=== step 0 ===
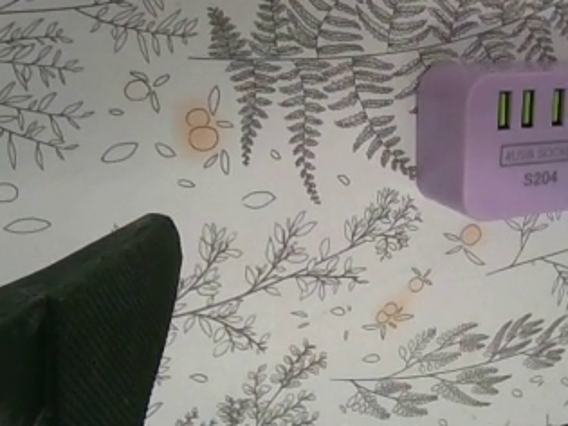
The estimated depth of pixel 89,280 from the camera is 4.5 inches.
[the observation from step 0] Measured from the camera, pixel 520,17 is 9.7 inches away.
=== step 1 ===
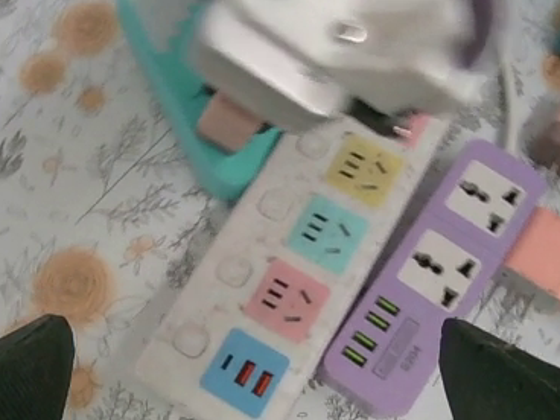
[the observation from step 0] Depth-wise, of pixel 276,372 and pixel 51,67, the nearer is pixel 51,67.
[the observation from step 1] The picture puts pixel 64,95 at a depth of 14.7 inches.
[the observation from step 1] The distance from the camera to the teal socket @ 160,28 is 13.4 inches.
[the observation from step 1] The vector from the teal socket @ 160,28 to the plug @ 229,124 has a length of 3.4 inches.
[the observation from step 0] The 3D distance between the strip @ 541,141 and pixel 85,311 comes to 6.5 inches.
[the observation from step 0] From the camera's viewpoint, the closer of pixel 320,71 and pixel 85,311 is pixel 85,311.
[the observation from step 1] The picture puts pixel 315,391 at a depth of 12.5 inches.
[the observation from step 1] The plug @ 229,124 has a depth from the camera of 11.6 inches.
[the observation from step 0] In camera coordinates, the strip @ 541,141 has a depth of 8.8 inches.
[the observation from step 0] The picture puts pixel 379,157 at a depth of 9.5 inches.
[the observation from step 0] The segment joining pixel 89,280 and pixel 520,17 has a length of 7.6 inches.
